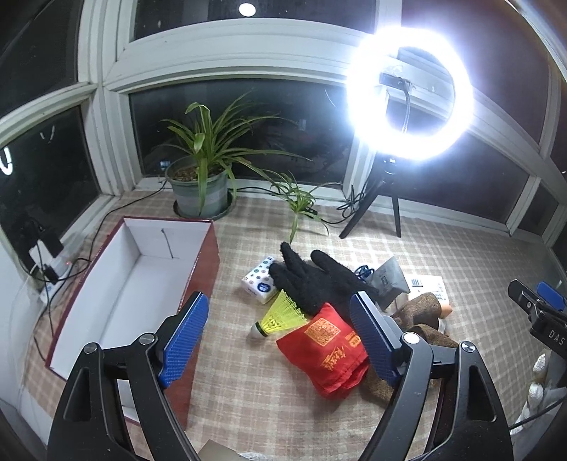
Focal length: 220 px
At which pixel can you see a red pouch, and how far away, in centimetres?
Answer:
(327, 349), 25.2 cm
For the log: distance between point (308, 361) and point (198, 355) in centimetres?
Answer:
around 15.8 cm
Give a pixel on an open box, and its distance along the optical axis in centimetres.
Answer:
(117, 294), 31.1 cm
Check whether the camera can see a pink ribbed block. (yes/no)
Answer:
no
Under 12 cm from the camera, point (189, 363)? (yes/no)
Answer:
no
